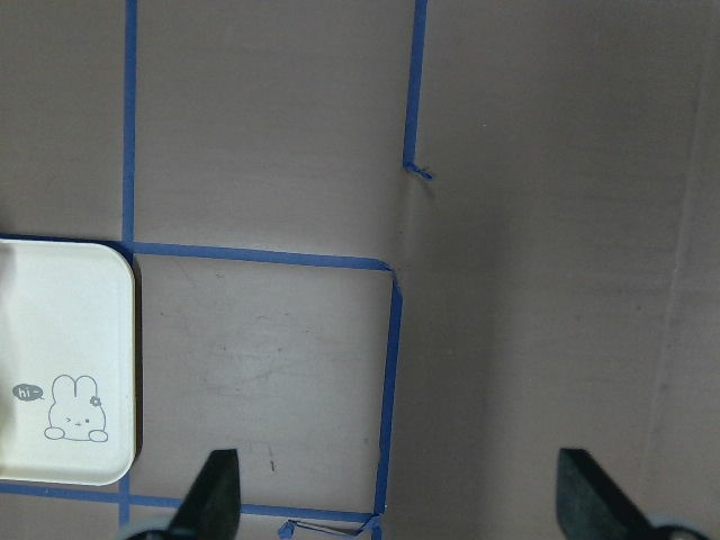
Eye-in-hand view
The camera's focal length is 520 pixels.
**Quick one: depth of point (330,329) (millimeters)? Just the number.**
466

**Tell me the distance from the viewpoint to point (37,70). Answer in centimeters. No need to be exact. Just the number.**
44

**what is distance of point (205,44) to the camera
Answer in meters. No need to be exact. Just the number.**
0.44

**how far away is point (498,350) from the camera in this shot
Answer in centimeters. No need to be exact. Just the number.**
47

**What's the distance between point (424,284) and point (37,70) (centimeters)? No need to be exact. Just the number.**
38

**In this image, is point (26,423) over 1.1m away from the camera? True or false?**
false

